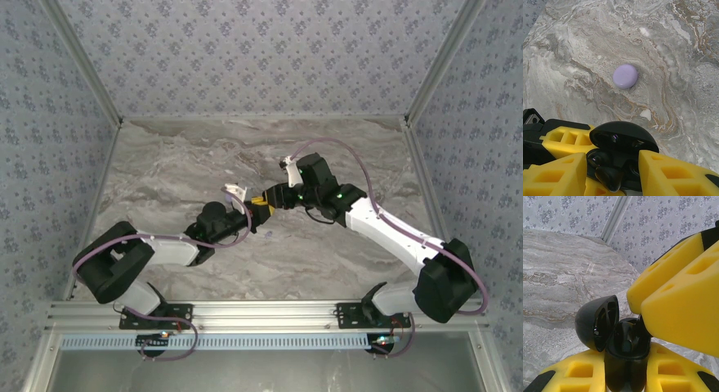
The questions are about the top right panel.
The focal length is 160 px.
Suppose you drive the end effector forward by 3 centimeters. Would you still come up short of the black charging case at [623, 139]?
nope

